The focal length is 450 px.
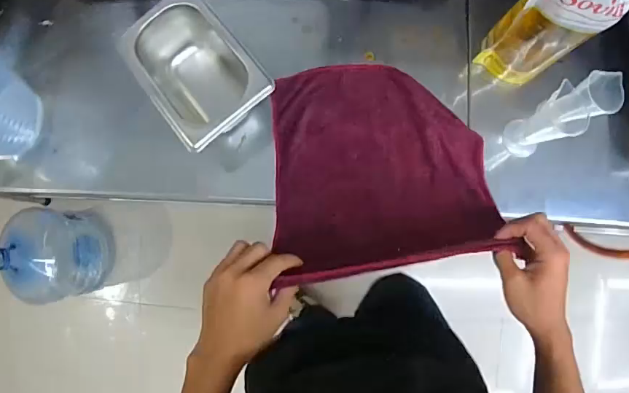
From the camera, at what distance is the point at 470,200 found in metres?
0.512

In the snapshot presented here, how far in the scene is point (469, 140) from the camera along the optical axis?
0.516 meters

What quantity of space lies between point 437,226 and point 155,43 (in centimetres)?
39.5

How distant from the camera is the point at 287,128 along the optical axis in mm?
528

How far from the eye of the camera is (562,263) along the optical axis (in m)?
0.385

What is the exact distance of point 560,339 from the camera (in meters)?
0.370

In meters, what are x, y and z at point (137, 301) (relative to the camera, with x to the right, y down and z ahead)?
(-0.584, 0.326, 1.351)

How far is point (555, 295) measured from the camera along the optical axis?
0.377 metres

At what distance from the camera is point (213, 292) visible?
40.8 cm

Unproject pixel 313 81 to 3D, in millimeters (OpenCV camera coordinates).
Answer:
(-3, -139, 534)

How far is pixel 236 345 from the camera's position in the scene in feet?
1.240

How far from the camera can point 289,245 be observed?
0.515m

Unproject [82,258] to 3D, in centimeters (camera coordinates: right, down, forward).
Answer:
(-64.3, 15.5, 110.6)
